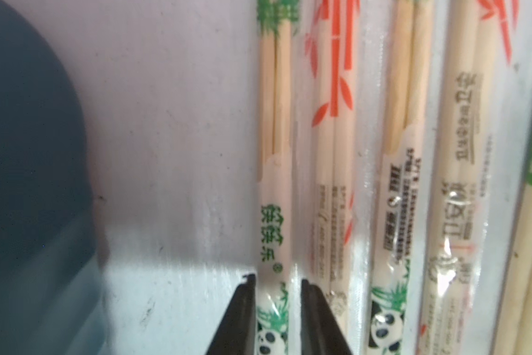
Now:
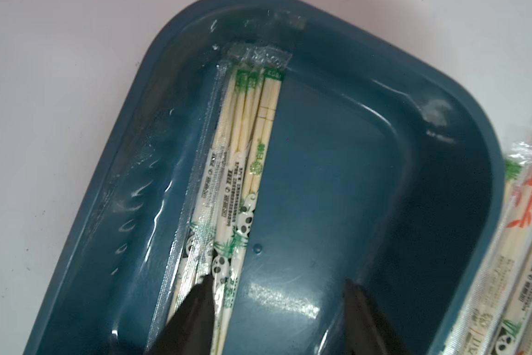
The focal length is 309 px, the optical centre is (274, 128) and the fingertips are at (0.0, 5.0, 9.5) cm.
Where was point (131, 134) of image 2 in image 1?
out of view
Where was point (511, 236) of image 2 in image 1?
[326, 141]
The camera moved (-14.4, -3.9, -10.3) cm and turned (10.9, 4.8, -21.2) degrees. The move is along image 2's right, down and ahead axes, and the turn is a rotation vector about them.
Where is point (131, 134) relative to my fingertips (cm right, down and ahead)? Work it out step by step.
Match in image 1: out of view, so can't triangulate
Depth ≈ 13.9 cm
Right of the camera = (x - centre x) * depth / focal length = (131 - 274) * 13.9 / 309 = -6.4 cm
Down from the camera = (y - centre y) * depth / focal length = (134 - 128) * 13.9 / 309 = 0.3 cm
Offset = (right, down, depth) - fingertips = (-6.4, 0.3, 13.9) - (0.0, 5.0, 9.5) = (-6.4, -4.7, 4.4) cm
Would closing now pinch that exact spot? no
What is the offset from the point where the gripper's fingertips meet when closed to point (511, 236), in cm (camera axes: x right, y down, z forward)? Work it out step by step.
Match in image 1: (326, 141)
Lens distortion: small
Without the rotation = (326, 141) rotated by (-10.9, -4.8, 21.2) degrees = (282, 213)
Parallax in x = 282 - 511 = -229 px
Pixels from centre = 282 - 274 = 8 px
Depth = (focal length * move right - pixels from centre * move ahead) / parallax = (309 * (-14.4) - 8 * (-10.3)) / (-229) = (-4449.6 - (-82.4)) / (-229) = -4367.2 / (-229) = 19.1 cm
Right of the camera ≈ 14.7 cm
Down from the camera ≈ 6.3 cm
Offset = (right, down, depth) - fingertips = (14.7, 6.3, 19.1) - (0.0, 5.0, 9.5) = (14.7, 1.3, 9.6) cm
Would closing now pinch that exact spot? no
